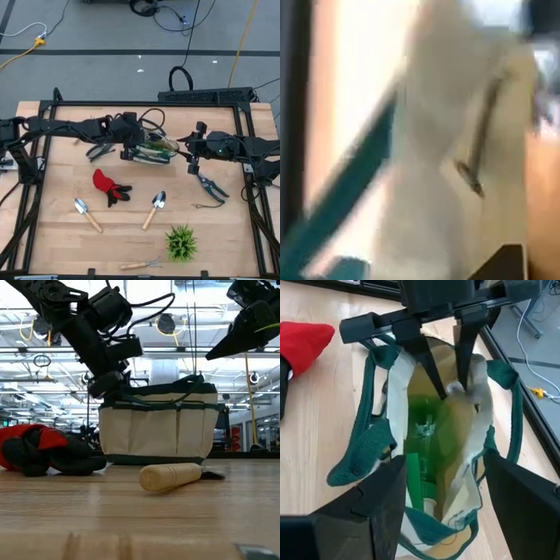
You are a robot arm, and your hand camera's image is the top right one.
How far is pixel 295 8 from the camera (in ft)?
1.21

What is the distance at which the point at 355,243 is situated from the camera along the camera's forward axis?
0.948 feet

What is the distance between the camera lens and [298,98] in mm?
348

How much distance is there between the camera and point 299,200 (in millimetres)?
326

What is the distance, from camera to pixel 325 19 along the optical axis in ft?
1.18

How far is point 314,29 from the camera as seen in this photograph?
36.6 centimetres

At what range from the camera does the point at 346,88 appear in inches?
12.94

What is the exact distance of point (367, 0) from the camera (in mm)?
339

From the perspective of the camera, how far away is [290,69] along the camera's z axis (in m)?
0.35

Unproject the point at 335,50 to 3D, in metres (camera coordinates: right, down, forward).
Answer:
(-0.052, -0.056, 0.346)
